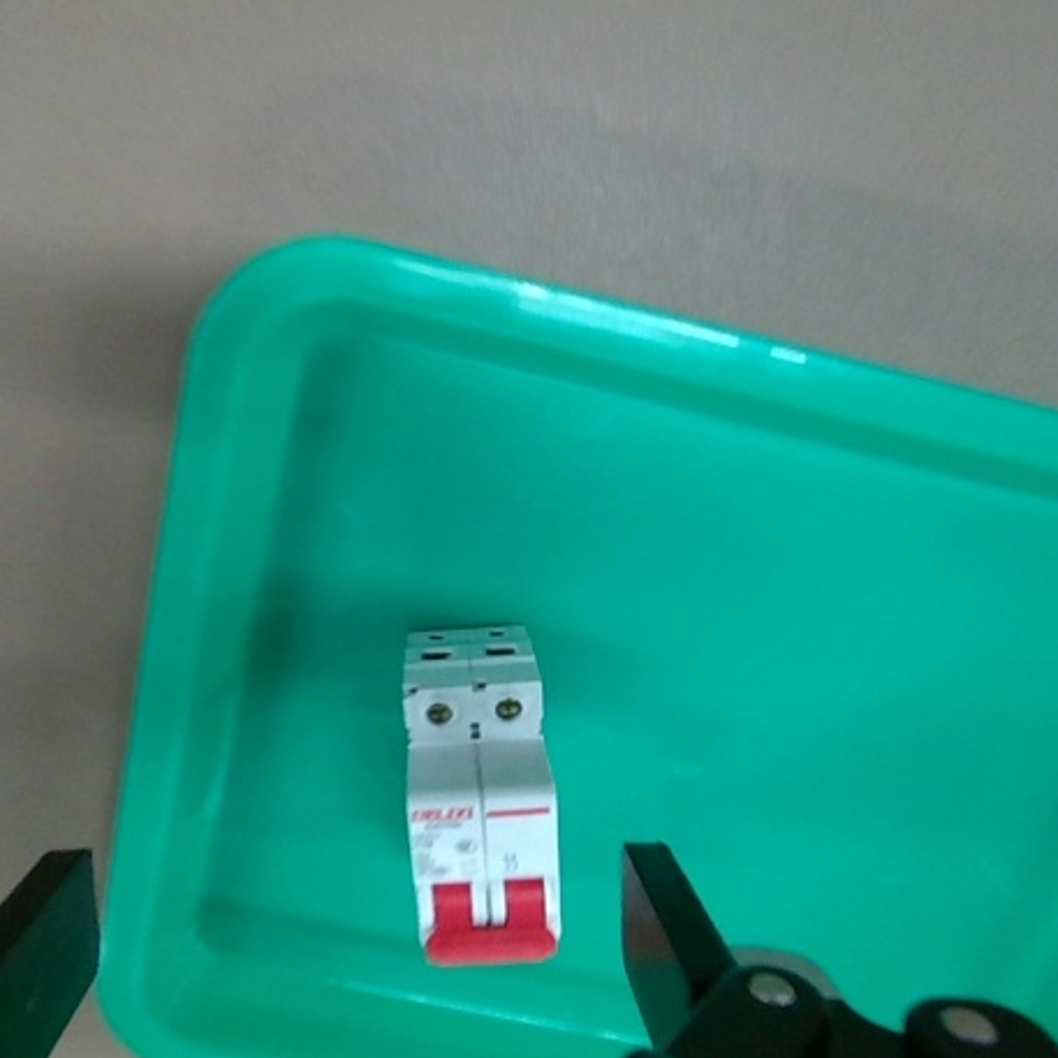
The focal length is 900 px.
Figure out the length of the breaker @ (480, 825). Roughly is fine.

3 inches

Say which is nearer to the lens: the green tray @ (873, 672) or the breaker @ (480, 825).

the breaker

Exceeds 0.9 inches in width: the breaker @ (480, 825)?

yep

